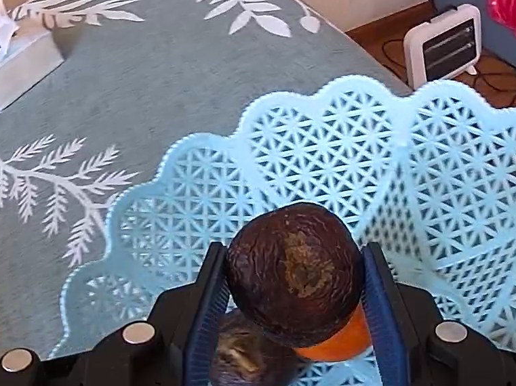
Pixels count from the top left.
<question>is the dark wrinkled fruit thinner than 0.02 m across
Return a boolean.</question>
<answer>false</answer>
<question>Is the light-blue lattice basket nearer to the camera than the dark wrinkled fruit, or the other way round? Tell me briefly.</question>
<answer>It looks like the dark wrinkled fruit is nearer.</answer>
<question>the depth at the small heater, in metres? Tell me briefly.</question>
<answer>1.208 m.</answer>
